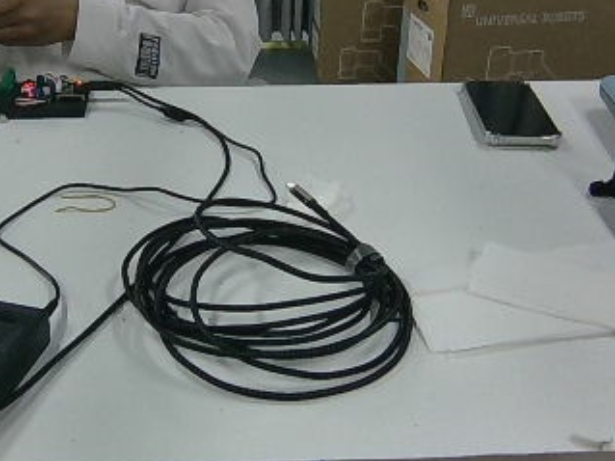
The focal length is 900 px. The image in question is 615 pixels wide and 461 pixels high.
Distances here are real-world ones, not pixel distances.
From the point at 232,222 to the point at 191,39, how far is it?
21.45 inches

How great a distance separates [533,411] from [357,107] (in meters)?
0.50

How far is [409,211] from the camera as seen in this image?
32.43 inches

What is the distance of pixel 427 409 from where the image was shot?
0.60 m

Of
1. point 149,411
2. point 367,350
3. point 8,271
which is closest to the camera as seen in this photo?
point 149,411

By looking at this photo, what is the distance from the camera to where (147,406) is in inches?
23.33

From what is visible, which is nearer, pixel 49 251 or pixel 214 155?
pixel 49 251

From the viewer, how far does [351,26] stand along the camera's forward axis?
291.5cm

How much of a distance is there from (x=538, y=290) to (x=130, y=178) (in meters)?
0.39

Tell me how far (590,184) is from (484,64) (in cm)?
174.5

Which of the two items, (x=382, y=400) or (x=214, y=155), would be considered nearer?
(x=382, y=400)

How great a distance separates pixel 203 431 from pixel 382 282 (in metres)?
0.20

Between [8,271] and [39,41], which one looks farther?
[39,41]

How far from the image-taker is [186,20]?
4.054 ft

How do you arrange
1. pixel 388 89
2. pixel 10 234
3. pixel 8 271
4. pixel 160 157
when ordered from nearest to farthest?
pixel 8 271
pixel 10 234
pixel 160 157
pixel 388 89

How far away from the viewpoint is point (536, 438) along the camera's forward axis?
1.926 ft

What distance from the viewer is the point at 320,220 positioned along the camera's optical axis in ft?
2.51

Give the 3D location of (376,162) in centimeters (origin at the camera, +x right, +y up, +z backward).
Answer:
(6.9, 6.8, -90.7)

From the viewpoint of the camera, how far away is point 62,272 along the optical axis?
2.355 feet

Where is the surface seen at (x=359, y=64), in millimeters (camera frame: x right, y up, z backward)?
(172, 552, -2986)

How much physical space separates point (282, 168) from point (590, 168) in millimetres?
304

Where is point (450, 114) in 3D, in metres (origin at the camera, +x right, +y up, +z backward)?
(0.159, 0.130, -1.012)

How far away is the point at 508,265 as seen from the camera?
0.75m
